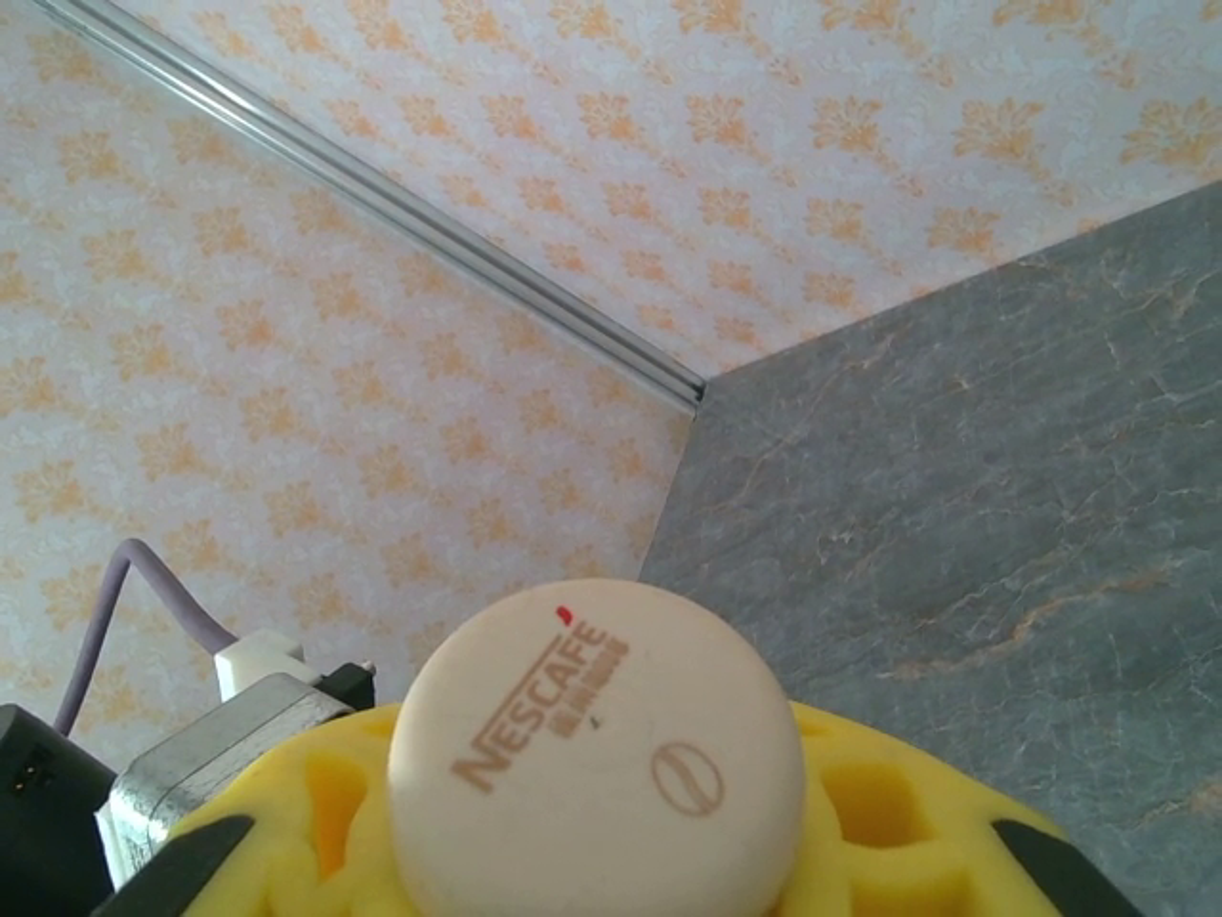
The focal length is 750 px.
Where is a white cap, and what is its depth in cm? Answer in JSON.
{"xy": [596, 749], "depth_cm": 6.0}
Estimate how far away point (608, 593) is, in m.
0.073
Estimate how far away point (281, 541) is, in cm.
71.7
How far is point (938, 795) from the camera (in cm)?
6.7
